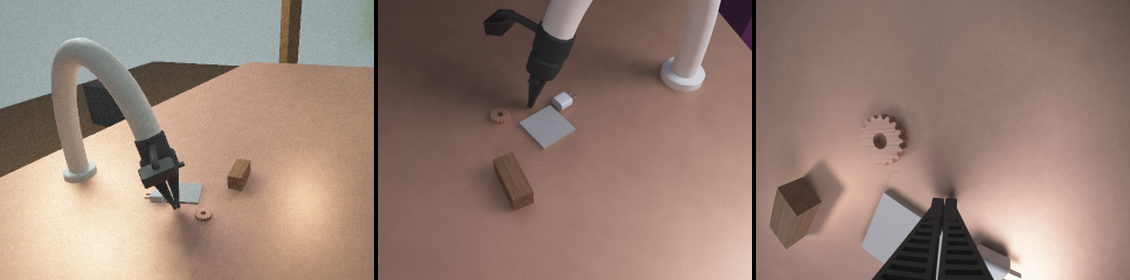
[request] Please estimate how far the block near (793,211) lies from the charger near (997,264).
[reply] 17.9 cm
[request] Please estimate how far the gear near (891,135) lies from pixel (934,93).
[reply] 4.1 cm
[request] Please estimate how far pixel (1031,141) lies from pixel (791,261).
[reply] 38.8 cm
[request] Please estimate how far pixel (1064,25) lies from pixel (921,112).
[reply] 11.3 cm
[request] Please estimate how far pixel (993,26) lies from pixel (775,264).
[reply] 51.1 cm
